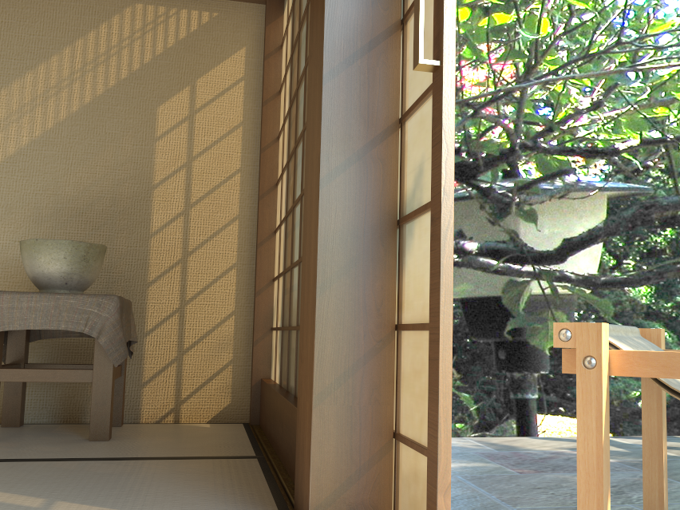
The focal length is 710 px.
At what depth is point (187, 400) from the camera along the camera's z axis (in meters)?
3.58

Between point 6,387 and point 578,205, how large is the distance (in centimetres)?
601

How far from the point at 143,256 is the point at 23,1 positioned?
4.66 ft

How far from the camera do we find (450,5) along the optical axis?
141 centimetres

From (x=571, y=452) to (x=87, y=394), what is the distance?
242 centimetres

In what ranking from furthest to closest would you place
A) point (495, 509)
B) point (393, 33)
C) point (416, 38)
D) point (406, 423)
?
1. point (495, 509)
2. point (393, 33)
3. point (406, 423)
4. point (416, 38)

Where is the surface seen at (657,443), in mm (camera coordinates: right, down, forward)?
(951, 565, 2088)

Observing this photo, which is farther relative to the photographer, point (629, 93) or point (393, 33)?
point (629, 93)

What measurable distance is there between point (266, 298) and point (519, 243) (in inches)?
191

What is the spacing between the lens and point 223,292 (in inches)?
144

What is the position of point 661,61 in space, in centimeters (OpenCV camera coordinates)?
(328, -198, 716)

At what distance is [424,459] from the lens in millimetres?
1428

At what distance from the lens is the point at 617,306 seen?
7172 mm

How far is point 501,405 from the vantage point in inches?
305

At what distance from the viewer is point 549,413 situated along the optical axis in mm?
7450

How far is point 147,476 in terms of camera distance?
219 centimetres

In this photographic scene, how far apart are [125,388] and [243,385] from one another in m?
0.57

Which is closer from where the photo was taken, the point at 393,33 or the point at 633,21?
the point at 393,33

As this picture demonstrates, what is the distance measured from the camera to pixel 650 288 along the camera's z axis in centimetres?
699

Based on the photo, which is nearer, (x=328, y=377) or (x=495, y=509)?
(x=328, y=377)

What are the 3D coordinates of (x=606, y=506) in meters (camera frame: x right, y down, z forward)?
(0.60, 0.57, 1.58)

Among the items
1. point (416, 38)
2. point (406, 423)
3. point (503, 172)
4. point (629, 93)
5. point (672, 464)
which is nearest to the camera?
point (416, 38)

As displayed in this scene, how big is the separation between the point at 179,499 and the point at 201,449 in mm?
816
